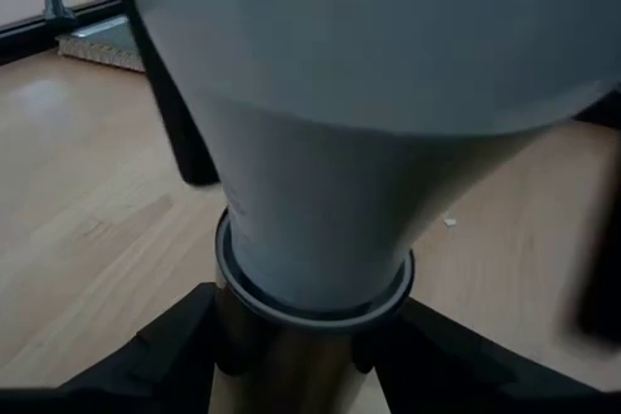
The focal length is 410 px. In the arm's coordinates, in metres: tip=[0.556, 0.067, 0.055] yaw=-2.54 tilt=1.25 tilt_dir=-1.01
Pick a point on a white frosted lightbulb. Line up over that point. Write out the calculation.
White frosted lightbulb: at (315, 188)
Going straight down, the gripper lands at: (271, 385)
Gap right in the picture ~ -0.009 m (measured in the arm's xy plane; from this camera angle, the point appears right of the landing spot)
Gap up in the picture ~ -0.031 m (measured in the arm's xy plane; from this camera angle, the point appears above the landing spot)
Picture right, in the arm's axes = (cos(yaw), sin(yaw)) = (cos(-2.54), sin(-2.54)) = (-0.824, -0.566)
Picture up, in the arm's axes = (-sin(yaw), cos(yaw)) = (0.566, -0.824)
Move = gap right * picture right + gap up * picture up = -0.009 * (-0.824, -0.566) + (-0.031) * (0.566, -0.824) = (-0.010, 0.031) m
Goal = tip + move = (0.556, 0.067) + (-0.010, 0.031) = (0.546, 0.098) m
Distance to move = sqrt((-0.010)**2 + 0.031**2) = 0.033 m
Lined up already (within 0.02 m)? 0.033 >= 0.02, so no
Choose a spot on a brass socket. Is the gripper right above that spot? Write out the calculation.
Brass socket: at (285, 370)
Going straight down, the gripper lands at: (271, 385)
Gap right in the picture ~ -0.005 m (measured in the arm's xy plane; from this camera angle, the point appears right of the landing spot)
Gap up in the picture ~ -0.026 m (measured in the arm's xy plane; from this camera angle, the point appears above the landing spot)
Picture right, in the arm's axes = (cos(yaw), sin(yaw)) = (cos(-2.54), sin(-2.54)) = (-0.824, -0.566)
Picture up, in the arm's axes = (-sin(yaw), cos(yaw)) = (0.566, -0.824)
Move = gap right * picture right + gap up * picture up = -0.005 * (-0.824, -0.566) + (-0.026) * (0.566, -0.824) = (-0.011, 0.024) m
Goal = tip + move = (0.556, 0.067) + (-0.011, 0.024) = (0.545, 0.091) m
Distance to move = sqrt((-0.011)**2 + 0.024**2) = 0.026 m
Lined up (within 0.02 m)? 0.026 >= 0.02, so no
